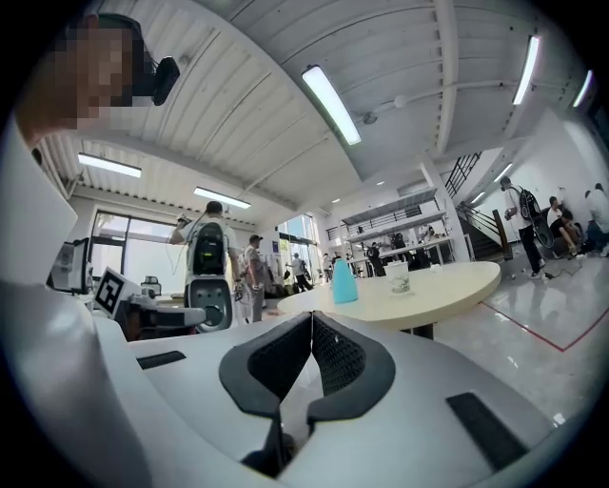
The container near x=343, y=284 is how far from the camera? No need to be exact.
0.4 m.

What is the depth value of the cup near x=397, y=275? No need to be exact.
0.4 m.

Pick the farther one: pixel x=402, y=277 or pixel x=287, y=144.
Pixel x=287, y=144.

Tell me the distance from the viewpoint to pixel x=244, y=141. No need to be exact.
1.8 m.

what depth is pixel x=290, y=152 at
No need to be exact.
2.2 m.

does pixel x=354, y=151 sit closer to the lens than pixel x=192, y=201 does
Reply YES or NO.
YES.

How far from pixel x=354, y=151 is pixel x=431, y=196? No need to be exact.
1.7 m.

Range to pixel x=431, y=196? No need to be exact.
2.1 m.

